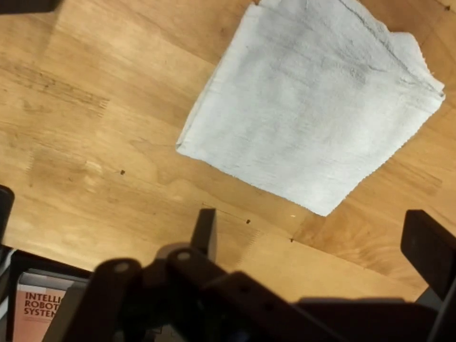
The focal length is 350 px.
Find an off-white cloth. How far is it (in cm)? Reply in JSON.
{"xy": [320, 95], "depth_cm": 37.6}
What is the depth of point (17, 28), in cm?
32.2
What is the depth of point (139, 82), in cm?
35.3
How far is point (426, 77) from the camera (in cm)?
35.9
